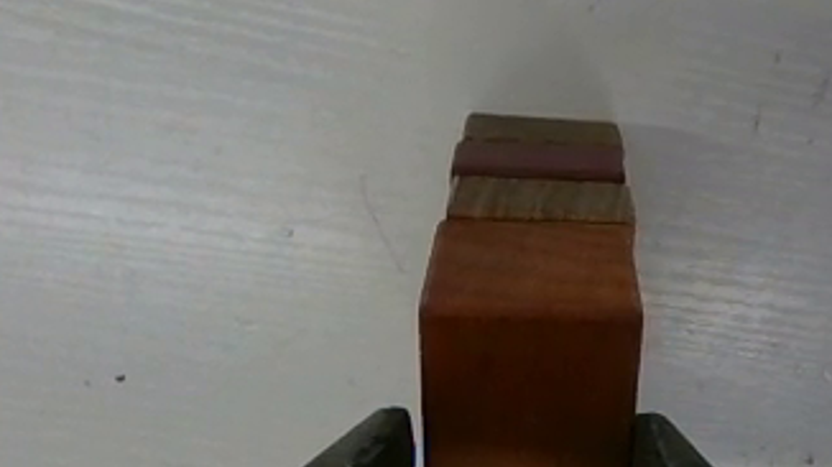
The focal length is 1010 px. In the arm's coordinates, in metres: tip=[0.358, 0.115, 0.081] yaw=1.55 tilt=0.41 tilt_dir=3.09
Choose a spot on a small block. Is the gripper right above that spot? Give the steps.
Small block: at (478, 197)
Spot straight below the gripper: (517, 435)
Gap right in the image ≈ -0.007 m
Gap up in the image ≈ 0.028 m
Image right, in the arm's axes = (cos(yaw), sin(yaw)) = (cos(1.55), sin(1.55)) = (0.021, 1.000)
Image up, in the arm's axes = (-sin(yaw), cos(yaw)) = (-1.000, 0.021)
Move = gap right × image right + gap up × image up = -0.007 × (0.021, 1.000) + 0.028 × (-1.000, 0.021) = (-0.028, -0.006) m
Target = tip + move = (0.358, 0.115) + (-0.028, -0.006) = (0.330, 0.109) m
Distance to move = √((-0.028)² + (-0.006)²) = 0.029 m
Lined up (within 0.02 m)? 0.029 ≥ 0.02, so no
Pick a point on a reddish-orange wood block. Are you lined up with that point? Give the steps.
Reddish-orange wood block: at (529, 307)
Spot straight below the gripper: (517, 435)
Gap right in the image ≈ 0.002 m
Gap up in the image ≈ 0.025 m
Image right, in the arm's axes = (cos(yaw), sin(yaw)) = (cos(1.55), sin(1.55)) = (0.021, 1.000)
Image up, in the arm's axes = (-sin(yaw), cos(yaw)) = (-1.000, 0.021)
Move = gap right × image right + gap up × image up = 0.002 × (0.021, 1.000) + 0.025 × (-1.000, 0.021) = (-0.025, 0.003) m
Target = tip + move = (0.358, 0.115) + (-0.025, 0.003) = (0.333, 0.118) m
Distance to move = √((-0.025)² + 0.003²) = 0.025 m
Lined up (within 0.02 m)? 0.025 ≥ 0.02, so no
